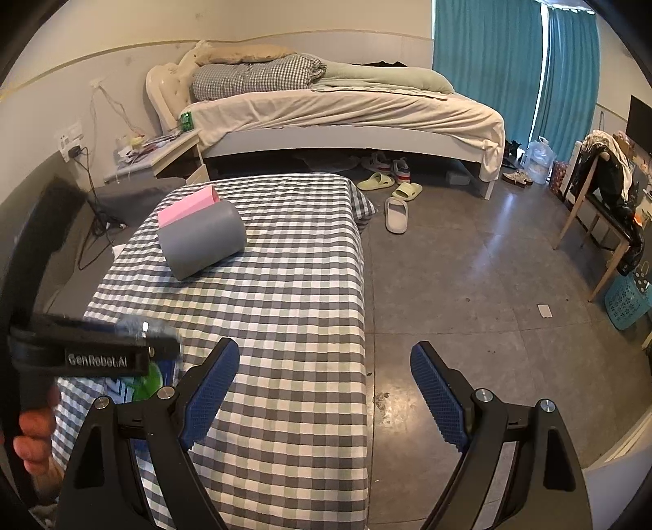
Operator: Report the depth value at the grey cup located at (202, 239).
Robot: roughly 26.1 centimetres
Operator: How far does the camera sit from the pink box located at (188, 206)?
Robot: roughly 31.1 centimetres
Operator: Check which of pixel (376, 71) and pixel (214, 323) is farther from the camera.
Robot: pixel (376, 71)
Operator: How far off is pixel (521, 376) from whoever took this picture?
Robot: roughly 61.3 centimetres
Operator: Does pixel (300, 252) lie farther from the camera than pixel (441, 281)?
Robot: no
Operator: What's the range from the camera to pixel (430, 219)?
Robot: roughly 121.1 centimetres
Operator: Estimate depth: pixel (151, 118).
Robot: roughly 106.0 centimetres
